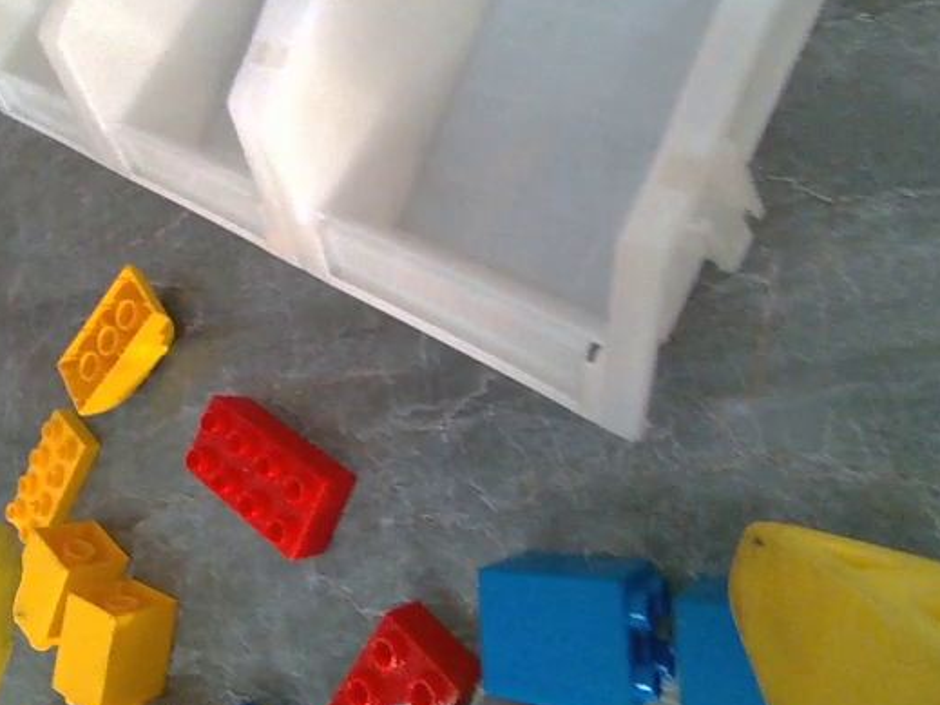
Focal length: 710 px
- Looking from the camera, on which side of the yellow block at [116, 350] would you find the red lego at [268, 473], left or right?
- Right
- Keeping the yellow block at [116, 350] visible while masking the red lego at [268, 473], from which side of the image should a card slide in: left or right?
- Right
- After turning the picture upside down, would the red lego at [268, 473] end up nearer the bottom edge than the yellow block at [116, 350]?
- No
